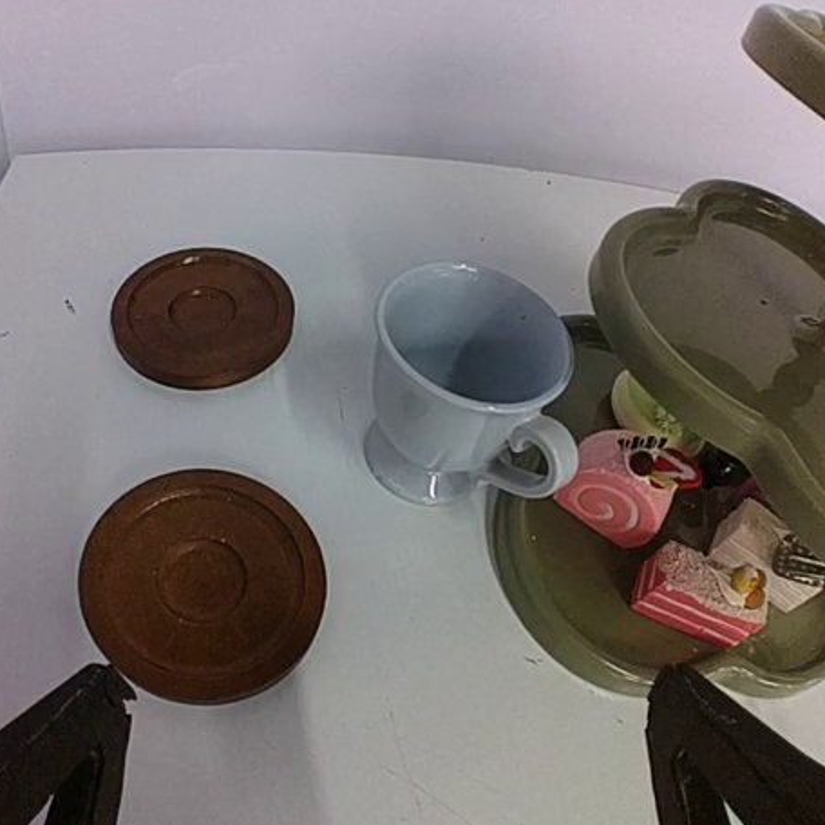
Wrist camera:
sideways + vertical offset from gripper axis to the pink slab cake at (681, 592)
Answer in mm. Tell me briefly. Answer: Shift 139 mm right and 112 mm down.
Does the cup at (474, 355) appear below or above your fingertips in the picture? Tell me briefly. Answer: In the picture, the cup at (474, 355) is above the fingertips.
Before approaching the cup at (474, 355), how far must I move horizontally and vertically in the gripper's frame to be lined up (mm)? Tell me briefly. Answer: You'd move 41 mm right and 27 mm down.
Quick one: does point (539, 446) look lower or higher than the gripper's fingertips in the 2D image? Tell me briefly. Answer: In the 2D image, point (539, 446) appears higher than the gripper's fingertips.
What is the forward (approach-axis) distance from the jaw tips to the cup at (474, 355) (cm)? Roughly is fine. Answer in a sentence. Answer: To be level with the cup at (474, 355), the gripper must still advance 22 cm.
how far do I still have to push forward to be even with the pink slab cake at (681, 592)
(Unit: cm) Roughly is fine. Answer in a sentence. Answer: In the pointing direction, the distance still to close between the jaws and the pink slab cake at (681, 592) is 13 cm.
